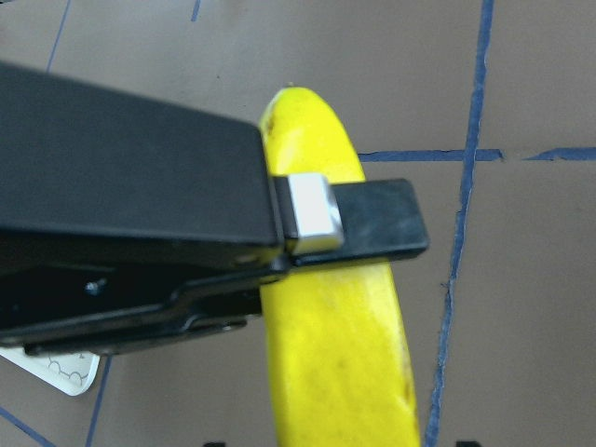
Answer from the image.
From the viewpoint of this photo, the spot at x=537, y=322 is 30 cm away.
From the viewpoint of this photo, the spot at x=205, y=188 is 8 cm away.
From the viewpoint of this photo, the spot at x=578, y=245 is 30 cm away.
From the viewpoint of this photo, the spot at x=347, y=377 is 10 cm away.
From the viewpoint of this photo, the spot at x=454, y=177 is 36 cm away.
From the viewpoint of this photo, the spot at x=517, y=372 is 30 cm away.
